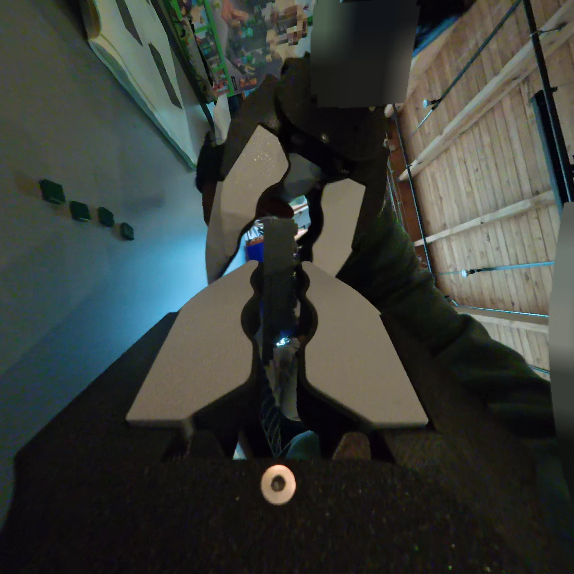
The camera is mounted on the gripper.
How far off is the spot at pixel [99, 169] from whoever took this picture?
approximately 6.1in

Tell me the distance between the camera and the spot at pixel [497, 18].
approximately 118.1in

How far does the camera sit from the spot at pixel [168, 13]?
approximately 16.6in

At what distance from the camera does the spot at pixel [7, 55] appear?
approximately 4.3in

What's the range from the camera to the spot at pixel [570, 145]?
approximately 100.6in

If I'm looking through this camera, how far away is the spot at pixel [265, 322]?
approximately 4.9in

